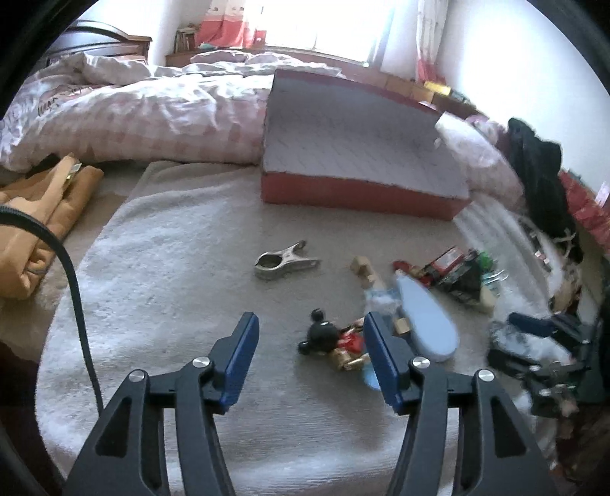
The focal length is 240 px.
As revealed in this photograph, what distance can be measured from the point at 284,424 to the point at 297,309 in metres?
0.08

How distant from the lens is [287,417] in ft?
0.35

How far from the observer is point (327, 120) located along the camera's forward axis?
1.047 feet

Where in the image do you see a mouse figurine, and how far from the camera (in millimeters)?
(336, 342), 131 millimeters

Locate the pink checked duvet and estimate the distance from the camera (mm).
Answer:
(153, 115), 242 mm

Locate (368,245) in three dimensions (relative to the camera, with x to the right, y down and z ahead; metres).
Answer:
(0.057, -0.010, 0.224)

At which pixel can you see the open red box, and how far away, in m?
[358, 168], 0.299 m

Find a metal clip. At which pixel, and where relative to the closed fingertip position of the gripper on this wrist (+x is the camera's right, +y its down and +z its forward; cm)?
(282, 261), offset (-2.0, -3.0, 4.6)

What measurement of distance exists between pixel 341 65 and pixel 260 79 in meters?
2.09

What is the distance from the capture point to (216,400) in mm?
61

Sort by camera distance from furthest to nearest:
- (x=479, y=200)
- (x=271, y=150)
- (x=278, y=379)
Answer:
(x=479, y=200)
(x=271, y=150)
(x=278, y=379)

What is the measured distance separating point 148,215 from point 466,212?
454mm

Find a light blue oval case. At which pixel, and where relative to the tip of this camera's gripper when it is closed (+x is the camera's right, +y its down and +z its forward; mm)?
[425,321], offset (86, 13, 22)

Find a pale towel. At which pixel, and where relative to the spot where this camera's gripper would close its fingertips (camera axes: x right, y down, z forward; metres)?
(164, 275), offset (-0.115, -0.020, 0.029)

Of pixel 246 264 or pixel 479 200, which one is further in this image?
pixel 479 200

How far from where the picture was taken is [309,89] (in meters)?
0.27

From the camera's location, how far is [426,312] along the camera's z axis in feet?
0.52

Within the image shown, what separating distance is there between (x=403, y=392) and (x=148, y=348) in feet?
0.48

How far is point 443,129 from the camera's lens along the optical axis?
0.41 meters

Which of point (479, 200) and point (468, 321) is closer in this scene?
point (468, 321)

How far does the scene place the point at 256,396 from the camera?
113mm

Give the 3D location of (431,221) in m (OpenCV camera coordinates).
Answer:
(0.165, -0.048, 0.285)

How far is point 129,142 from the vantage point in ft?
0.77
